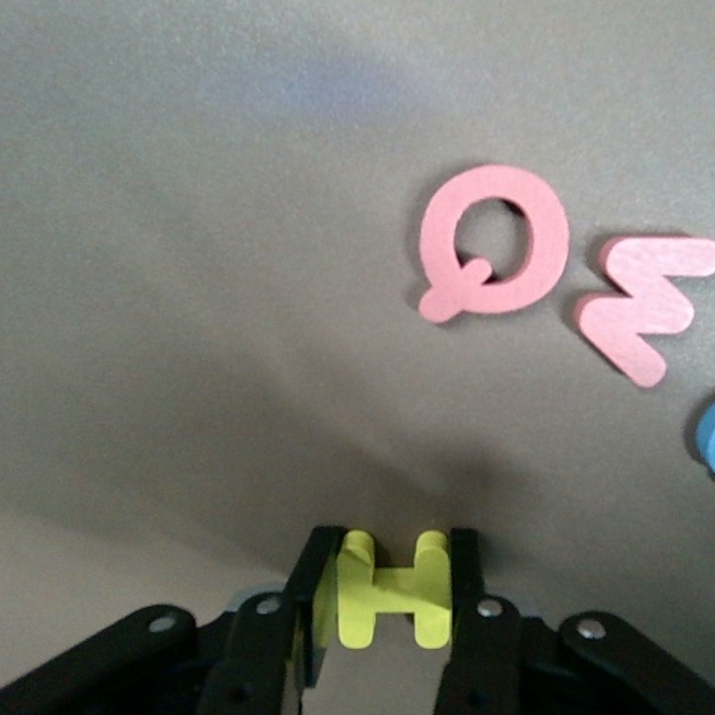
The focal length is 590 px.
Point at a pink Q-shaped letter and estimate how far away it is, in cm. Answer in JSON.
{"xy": [460, 288], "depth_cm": 12.9}
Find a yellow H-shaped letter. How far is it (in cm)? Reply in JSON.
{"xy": [420, 590], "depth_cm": 14.9}
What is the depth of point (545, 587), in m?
0.159
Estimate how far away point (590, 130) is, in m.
0.126
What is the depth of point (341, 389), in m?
0.143
